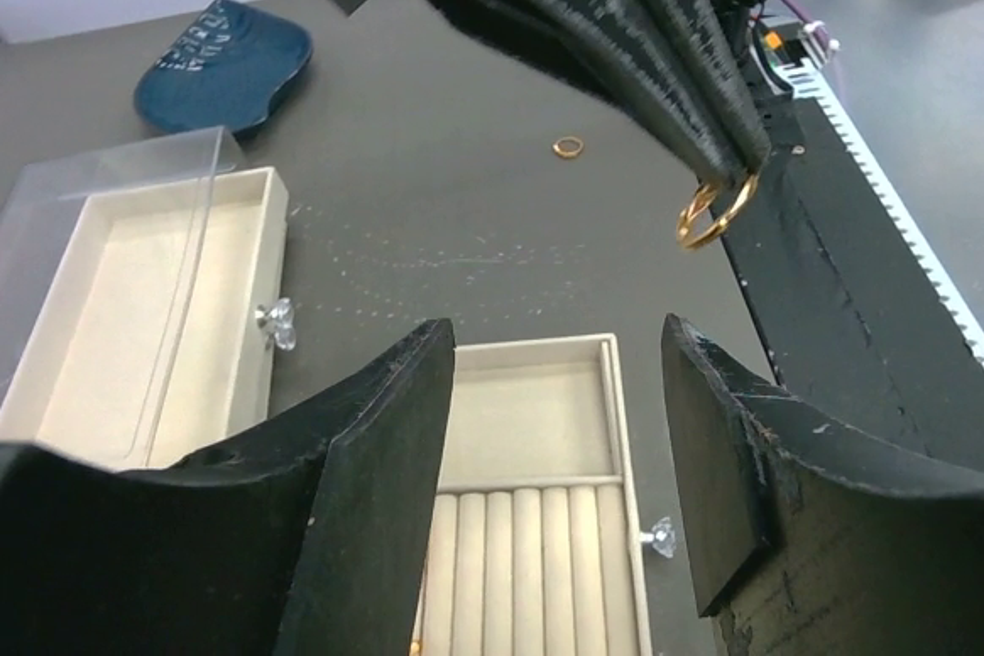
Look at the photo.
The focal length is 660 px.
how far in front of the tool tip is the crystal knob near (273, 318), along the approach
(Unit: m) 0.141 metres.
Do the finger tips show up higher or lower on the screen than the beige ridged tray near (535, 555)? Higher.
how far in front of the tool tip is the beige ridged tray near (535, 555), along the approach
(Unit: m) 0.017 metres.
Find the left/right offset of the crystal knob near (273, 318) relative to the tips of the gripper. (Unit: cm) Left by 16.9 centimetres.
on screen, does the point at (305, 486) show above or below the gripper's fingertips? Below.
